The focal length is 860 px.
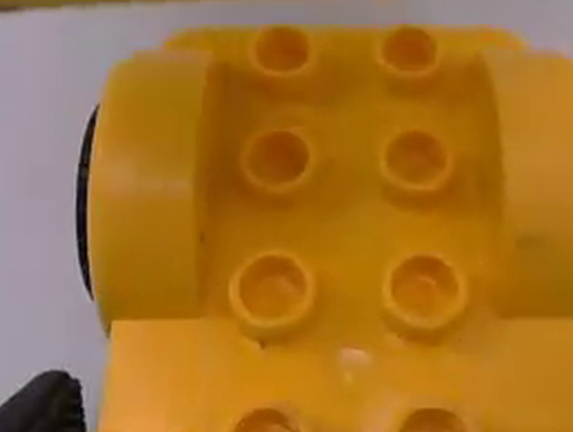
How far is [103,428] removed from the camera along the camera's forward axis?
0.083m

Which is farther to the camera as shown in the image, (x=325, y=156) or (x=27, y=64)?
(x=27, y=64)

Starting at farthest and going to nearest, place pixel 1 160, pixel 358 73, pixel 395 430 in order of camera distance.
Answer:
pixel 1 160 → pixel 358 73 → pixel 395 430

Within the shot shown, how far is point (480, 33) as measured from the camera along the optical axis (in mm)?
102

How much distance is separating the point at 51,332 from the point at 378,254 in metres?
0.053

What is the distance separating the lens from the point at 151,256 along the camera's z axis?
0.291 ft

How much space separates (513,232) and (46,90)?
87 millimetres

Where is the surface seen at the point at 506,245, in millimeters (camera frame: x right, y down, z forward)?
(22, 3, 86)

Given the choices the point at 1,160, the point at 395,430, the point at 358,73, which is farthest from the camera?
the point at 1,160

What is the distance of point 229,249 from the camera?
0.093 meters

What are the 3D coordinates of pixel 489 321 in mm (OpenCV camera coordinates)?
(20, 11, 87)

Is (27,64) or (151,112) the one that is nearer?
(151,112)

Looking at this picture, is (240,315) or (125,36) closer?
(240,315)

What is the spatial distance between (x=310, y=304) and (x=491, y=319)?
0.018m

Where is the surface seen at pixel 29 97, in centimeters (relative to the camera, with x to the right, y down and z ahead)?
(-4.2, -2.0, 14.1)

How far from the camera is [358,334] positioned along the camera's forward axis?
87 mm

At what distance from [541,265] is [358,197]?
2.1 cm

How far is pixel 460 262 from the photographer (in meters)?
0.090

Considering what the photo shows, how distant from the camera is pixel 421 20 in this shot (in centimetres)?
14.0

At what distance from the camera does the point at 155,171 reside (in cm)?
8.9

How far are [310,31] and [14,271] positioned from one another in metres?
0.057

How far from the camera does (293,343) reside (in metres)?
0.088
